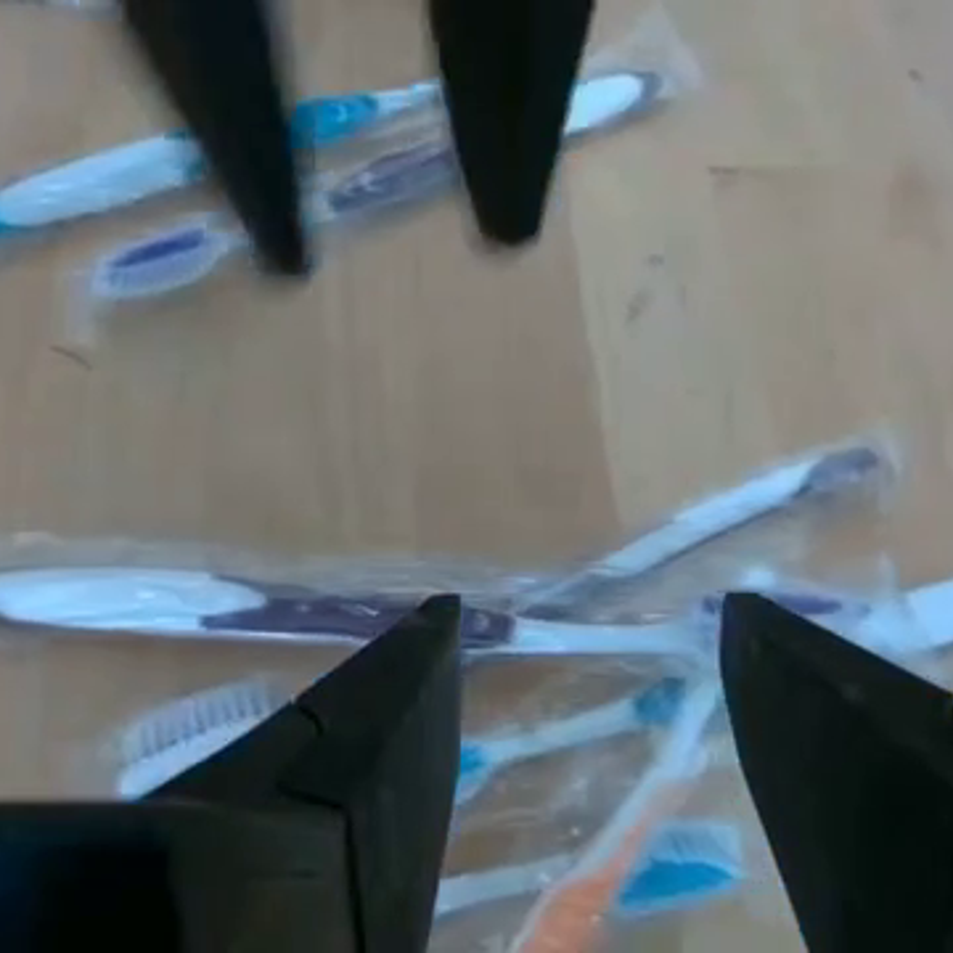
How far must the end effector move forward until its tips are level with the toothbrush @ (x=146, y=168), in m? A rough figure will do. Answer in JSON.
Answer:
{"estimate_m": 0.15}
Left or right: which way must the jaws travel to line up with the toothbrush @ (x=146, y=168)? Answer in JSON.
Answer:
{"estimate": "left"}
